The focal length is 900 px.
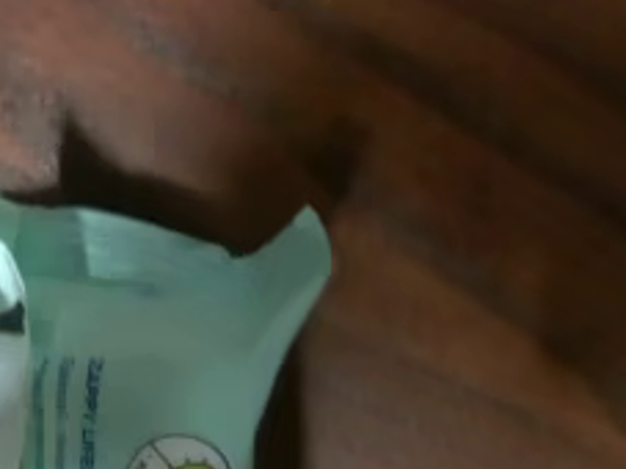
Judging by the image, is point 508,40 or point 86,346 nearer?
point 86,346

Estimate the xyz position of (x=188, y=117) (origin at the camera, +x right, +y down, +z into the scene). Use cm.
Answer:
(-1.7, -1.6, 12.5)

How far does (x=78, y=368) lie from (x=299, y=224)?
32 millimetres

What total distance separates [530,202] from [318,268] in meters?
0.034

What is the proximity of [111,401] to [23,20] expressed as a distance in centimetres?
5.7

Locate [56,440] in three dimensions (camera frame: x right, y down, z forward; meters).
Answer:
(-0.030, 0.024, 0.101)

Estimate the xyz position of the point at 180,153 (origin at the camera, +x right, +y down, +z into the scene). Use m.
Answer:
(-0.019, -0.011, 0.125)

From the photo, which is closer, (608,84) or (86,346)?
(86,346)

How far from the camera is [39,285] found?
10.7cm

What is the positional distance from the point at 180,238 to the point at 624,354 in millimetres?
62

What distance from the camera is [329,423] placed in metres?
0.130

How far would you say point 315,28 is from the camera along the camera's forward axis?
0.124m

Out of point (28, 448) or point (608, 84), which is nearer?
point (28, 448)

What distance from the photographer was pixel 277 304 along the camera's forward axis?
107 millimetres

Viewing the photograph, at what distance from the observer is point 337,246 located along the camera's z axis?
0.417 ft

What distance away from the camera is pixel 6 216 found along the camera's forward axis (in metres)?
0.112

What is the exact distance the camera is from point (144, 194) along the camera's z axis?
12.6 centimetres

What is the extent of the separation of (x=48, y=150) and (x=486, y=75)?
6.0 cm

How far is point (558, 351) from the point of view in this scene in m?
0.129

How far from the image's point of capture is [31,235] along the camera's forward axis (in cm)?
11.1
